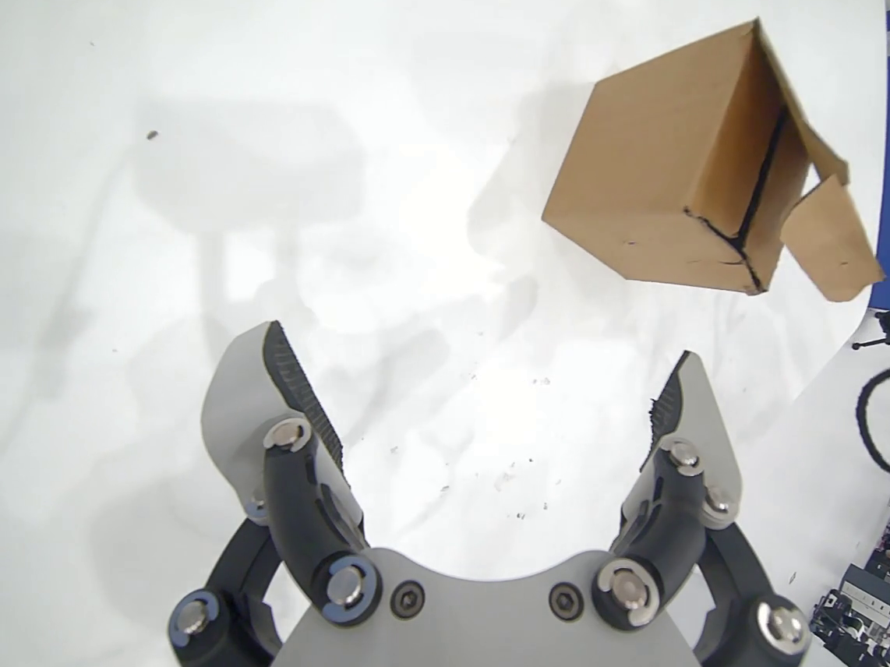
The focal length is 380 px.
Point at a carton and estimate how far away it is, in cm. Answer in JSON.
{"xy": [662, 185], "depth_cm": 13.9}
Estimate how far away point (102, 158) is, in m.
0.106
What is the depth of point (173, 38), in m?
0.107
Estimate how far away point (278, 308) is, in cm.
14.2
